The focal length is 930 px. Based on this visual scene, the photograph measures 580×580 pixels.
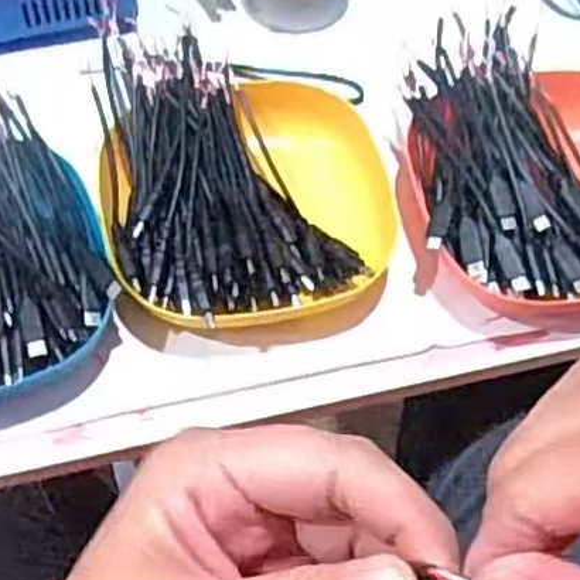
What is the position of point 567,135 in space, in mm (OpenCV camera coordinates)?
(142, -79, 486)

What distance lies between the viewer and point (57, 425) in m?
0.414

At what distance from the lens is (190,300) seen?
1.366ft

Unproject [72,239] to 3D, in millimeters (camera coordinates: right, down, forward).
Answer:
(-102, -23, 435)

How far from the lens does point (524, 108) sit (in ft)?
1.547

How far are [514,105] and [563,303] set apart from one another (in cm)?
10.4

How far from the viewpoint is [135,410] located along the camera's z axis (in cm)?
41.5

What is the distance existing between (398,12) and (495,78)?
119mm

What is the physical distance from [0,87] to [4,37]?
0.201ft

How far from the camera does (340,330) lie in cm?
44.3

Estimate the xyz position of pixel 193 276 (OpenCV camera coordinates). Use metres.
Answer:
(-0.043, -0.006, 0.415)

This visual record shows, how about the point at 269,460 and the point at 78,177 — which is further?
the point at 78,177

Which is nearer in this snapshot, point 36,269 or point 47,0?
point 36,269

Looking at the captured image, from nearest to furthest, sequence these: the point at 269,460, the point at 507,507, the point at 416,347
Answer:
the point at 507,507 < the point at 269,460 < the point at 416,347

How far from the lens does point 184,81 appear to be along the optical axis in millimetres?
466

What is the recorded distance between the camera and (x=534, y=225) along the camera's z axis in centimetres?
44.0

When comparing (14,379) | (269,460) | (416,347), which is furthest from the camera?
(416,347)

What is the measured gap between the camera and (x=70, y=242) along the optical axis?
43.5 cm

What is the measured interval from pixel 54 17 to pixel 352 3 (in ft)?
0.574

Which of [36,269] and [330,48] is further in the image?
[330,48]

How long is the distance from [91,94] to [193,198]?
0.084 m

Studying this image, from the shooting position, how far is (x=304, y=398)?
0.432 meters

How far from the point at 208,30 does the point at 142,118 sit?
10.9cm
